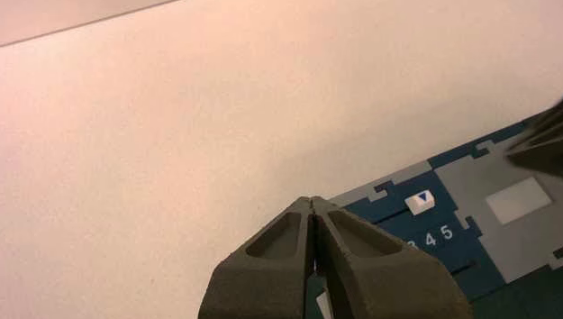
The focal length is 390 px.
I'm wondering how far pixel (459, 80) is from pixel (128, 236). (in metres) about 0.414 m
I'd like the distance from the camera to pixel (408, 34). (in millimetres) about 500 mm
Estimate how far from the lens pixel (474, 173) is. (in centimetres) about 32.0 cm
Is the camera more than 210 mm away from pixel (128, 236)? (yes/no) yes
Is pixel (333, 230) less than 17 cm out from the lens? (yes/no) yes
